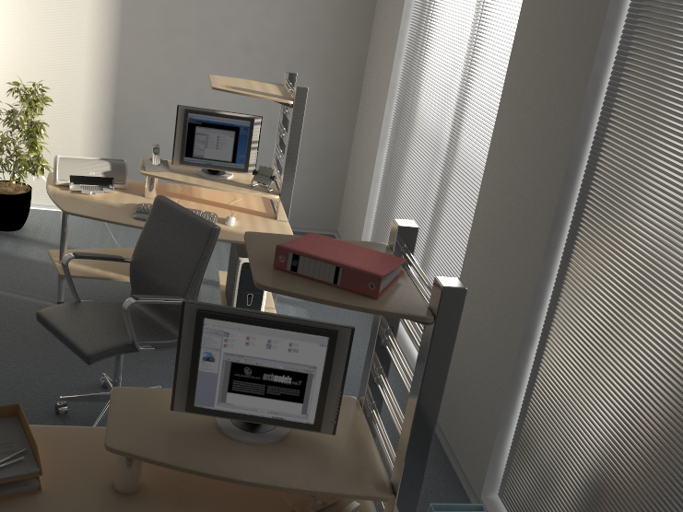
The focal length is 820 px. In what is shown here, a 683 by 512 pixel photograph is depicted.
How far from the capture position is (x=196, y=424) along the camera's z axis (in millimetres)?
2587

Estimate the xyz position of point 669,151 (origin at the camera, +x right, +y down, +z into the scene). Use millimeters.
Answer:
(1116, -356, 2769)

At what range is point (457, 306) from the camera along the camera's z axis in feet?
7.25

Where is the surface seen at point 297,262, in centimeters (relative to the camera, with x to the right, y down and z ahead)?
(-12, 2, 231)

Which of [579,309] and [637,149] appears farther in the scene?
[579,309]

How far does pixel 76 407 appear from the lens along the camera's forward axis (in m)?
4.11

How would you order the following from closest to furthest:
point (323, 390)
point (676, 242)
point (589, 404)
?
point (323, 390) < point (676, 242) < point (589, 404)

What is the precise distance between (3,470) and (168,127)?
448 cm

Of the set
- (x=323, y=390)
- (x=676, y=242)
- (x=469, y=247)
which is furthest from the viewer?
(x=469, y=247)

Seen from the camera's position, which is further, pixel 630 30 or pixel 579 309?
pixel 579 309

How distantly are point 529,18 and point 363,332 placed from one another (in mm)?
2435

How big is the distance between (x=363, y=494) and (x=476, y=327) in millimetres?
1815

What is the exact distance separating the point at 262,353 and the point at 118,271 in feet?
9.19

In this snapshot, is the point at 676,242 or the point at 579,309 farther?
the point at 579,309

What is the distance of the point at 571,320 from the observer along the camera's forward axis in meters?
3.32

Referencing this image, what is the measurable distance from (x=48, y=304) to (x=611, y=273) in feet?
11.4

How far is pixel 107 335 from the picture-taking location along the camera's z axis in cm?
372

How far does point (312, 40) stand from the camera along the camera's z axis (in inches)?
255

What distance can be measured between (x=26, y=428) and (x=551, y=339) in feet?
6.85

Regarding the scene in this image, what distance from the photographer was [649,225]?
2.85 m

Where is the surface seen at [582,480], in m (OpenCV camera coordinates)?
(0.93, 0.86, 3.17)

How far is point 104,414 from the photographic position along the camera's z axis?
13.0 feet

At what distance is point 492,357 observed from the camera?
12.7ft
